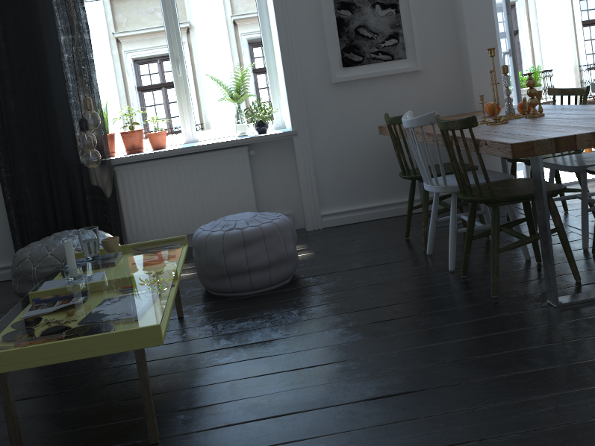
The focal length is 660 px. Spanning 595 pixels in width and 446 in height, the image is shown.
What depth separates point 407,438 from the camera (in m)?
2.00

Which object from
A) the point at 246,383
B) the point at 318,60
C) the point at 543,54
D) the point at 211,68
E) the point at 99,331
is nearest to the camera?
the point at 246,383

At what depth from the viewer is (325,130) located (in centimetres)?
490

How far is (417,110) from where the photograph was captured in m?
4.96

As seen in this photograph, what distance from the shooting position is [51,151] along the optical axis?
4.58 metres

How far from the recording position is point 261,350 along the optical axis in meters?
2.82

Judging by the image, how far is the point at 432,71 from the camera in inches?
194

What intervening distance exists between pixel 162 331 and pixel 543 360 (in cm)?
130

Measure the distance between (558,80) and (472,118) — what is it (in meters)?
11.9

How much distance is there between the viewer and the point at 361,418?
2148 mm

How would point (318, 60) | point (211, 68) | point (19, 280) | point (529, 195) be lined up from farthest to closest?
point (211, 68) > point (318, 60) > point (19, 280) > point (529, 195)

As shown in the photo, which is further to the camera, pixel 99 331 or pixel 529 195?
pixel 99 331

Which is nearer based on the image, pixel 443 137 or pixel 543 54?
pixel 443 137

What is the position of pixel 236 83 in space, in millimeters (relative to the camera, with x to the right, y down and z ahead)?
(-497, -1129, 5244)

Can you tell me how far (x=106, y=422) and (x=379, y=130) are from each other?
9.84 ft

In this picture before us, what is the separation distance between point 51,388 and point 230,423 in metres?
0.93

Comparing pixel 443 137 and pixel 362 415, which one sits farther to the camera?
pixel 443 137

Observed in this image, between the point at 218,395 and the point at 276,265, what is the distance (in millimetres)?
1256

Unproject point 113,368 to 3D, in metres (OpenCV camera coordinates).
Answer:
(-0.78, 0.61, 2.84)

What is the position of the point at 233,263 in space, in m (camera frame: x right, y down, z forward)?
(-0.34, 0.21, 3.55)

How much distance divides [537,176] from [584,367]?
2.68ft

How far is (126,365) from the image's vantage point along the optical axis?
287 centimetres

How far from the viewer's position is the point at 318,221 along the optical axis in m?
5.00
